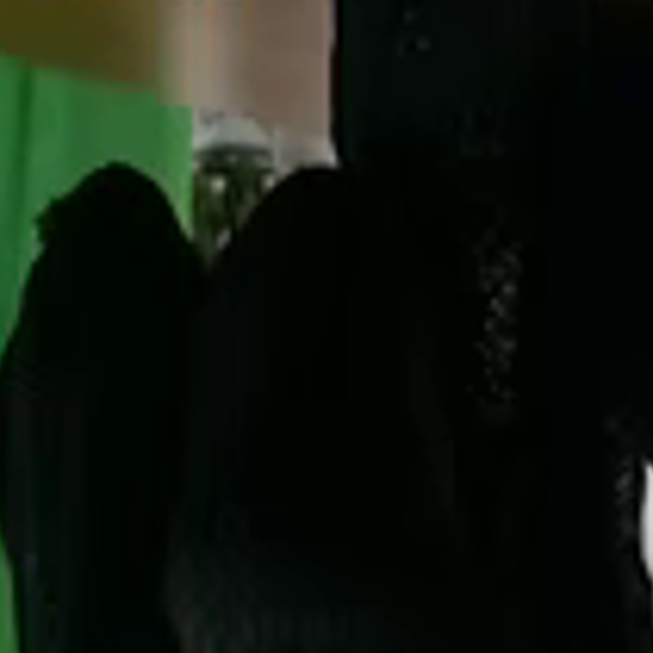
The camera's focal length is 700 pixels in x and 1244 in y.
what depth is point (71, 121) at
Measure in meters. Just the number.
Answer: 1.298
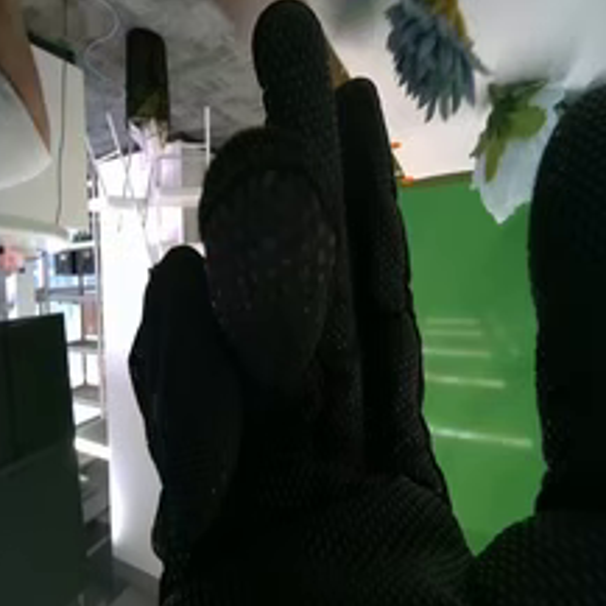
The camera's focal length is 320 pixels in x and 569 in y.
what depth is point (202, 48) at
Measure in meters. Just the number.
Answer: 1.795
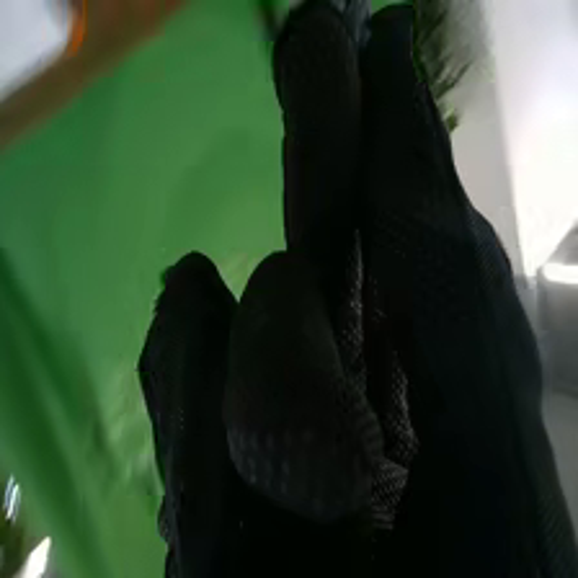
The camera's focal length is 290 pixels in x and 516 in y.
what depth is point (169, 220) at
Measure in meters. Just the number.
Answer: 1.126
